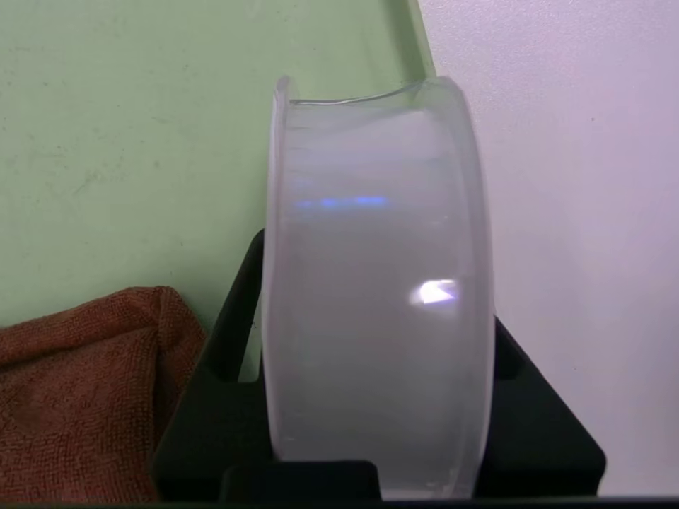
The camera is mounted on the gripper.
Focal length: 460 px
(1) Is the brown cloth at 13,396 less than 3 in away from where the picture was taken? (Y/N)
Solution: N
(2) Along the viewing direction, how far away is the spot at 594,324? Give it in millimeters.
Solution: Somewhere near 179 mm.
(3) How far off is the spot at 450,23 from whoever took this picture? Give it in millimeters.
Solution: That's 145 mm.
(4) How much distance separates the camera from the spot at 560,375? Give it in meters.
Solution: I'd estimate 0.187 m.
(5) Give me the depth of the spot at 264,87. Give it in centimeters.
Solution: Estimated at 14.7 cm.
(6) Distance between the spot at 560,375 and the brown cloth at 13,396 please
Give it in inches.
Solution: Straight line: 7.6 in.
